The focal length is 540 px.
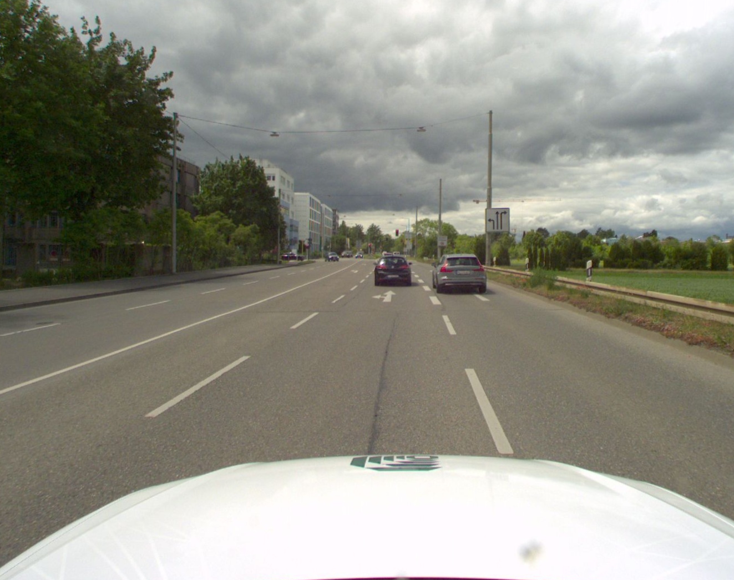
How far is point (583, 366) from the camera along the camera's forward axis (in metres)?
7.06

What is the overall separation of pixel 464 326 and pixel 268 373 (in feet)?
16.6

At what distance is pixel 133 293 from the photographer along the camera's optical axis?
22315 mm

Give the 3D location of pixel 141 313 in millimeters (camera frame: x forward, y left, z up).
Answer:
(14511, 5895, -581)

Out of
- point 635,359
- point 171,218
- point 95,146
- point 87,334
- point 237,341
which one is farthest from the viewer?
point 171,218

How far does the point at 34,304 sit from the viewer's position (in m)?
16.8

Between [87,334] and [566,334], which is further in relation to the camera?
[87,334]

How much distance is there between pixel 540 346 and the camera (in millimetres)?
8527

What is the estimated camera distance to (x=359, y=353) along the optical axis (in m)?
8.36

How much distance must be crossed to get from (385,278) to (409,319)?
1210cm

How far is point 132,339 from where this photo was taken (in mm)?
9902

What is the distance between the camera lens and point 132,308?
1604cm

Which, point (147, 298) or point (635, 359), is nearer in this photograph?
point (635, 359)

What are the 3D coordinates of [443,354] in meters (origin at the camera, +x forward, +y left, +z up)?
(8.02, -1.16, -0.94)

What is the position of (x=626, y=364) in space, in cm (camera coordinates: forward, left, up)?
(703, -342, -96)

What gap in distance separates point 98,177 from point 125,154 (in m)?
2.19

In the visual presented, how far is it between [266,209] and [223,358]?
180 feet

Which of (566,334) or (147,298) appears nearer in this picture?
(566,334)

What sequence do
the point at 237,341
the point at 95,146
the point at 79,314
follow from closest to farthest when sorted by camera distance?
1. the point at 237,341
2. the point at 79,314
3. the point at 95,146

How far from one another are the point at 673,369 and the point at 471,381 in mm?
2664

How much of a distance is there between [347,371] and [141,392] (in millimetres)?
2439

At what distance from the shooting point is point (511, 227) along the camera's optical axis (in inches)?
1295

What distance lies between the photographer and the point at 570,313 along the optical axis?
12.9m
